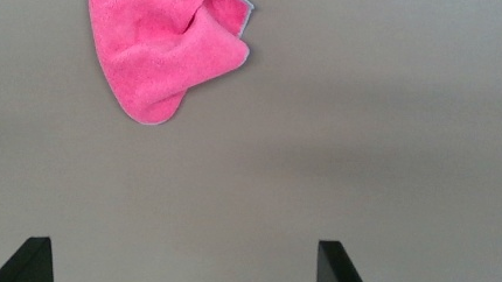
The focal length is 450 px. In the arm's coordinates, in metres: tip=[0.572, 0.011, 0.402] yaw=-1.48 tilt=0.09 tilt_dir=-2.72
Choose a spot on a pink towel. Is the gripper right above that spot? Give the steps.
Pink towel: at (167, 25)
Where the gripper would land: (196, 73)
Error right in the picture ≈ -0.033 m
Error up in the picture ≈ 0.054 m
Picture right, in the arm's axes = (cos(yaw), sin(yaw)) = (cos(-1.48), sin(-1.48)) = (0.091, -0.996)
Picture up, in the arm's axes = (-sin(yaw), cos(yaw)) = (0.996, 0.091)
Move = error right × picture right + error up × picture up = -0.033 × (0.091, -0.996) + 0.054 × (0.996, 0.091) = (0.051, 0.038) m
New position = tip + move = (0.572, 0.011) + (0.051, 0.038) = (0.623, 0.049) m
Length of the move = √(0.051² + 0.038²) = 0.064 m
Lined up (within 0.02 m)? 0.064 ≥ 0.02, so no
